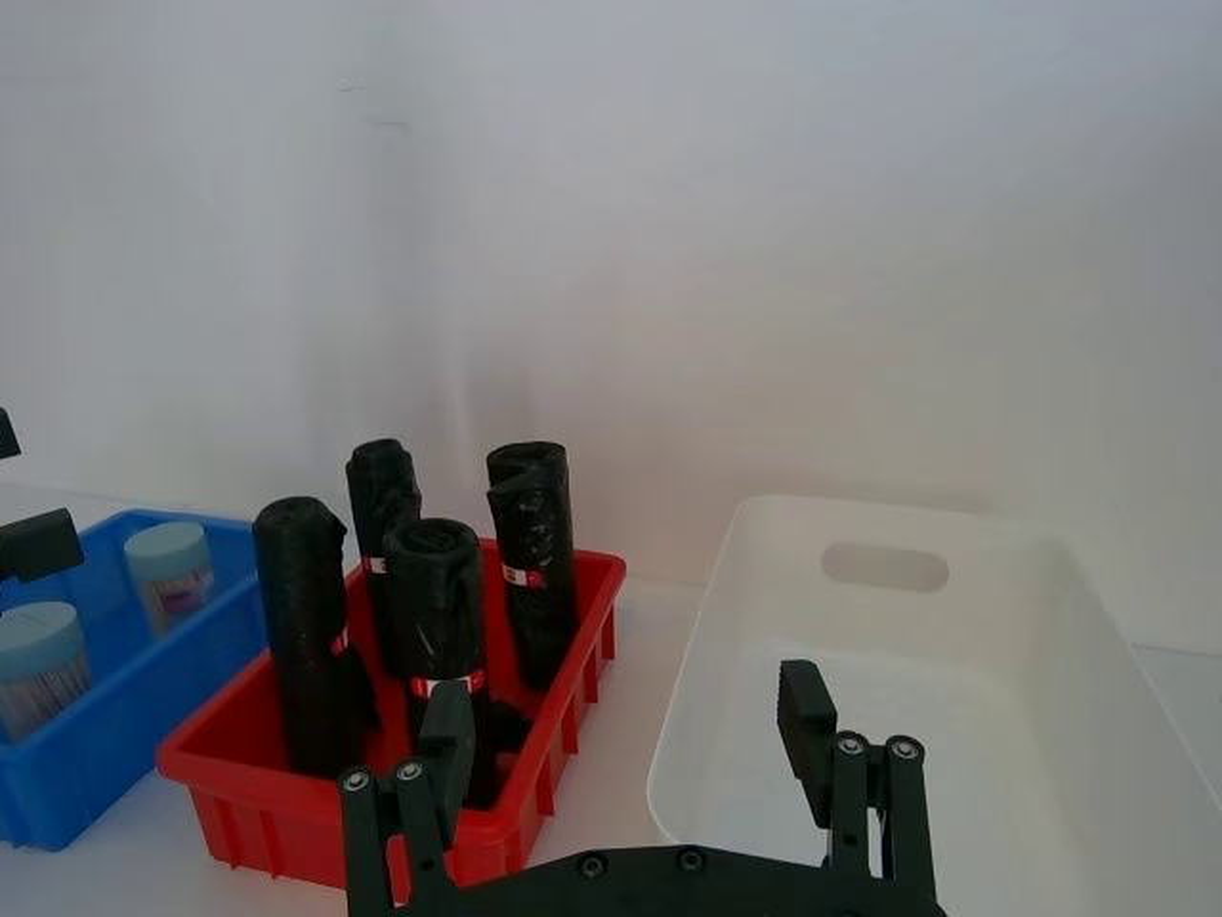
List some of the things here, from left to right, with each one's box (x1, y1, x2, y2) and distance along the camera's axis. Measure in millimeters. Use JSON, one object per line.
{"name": "blue plastic bin", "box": [0, 510, 265, 850], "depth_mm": 368}
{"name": "clear plastic jar", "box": [0, 602, 90, 741], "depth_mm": 416}
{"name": "clear plastic jar", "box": [124, 522, 214, 636], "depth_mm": 503}
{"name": "red plastic bin", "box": [158, 541, 626, 900], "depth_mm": 343}
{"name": "black plastic bag roll", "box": [254, 497, 378, 779], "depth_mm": 391}
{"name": "black plastic bag roll", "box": [346, 439, 422, 678], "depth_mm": 449}
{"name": "black plastic bag roll", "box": [384, 520, 498, 808], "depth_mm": 333}
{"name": "black plastic bag roll", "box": [487, 441, 579, 690], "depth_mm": 428}
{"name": "white plastic bin", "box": [647, 497, 1222, 917], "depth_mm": 387}

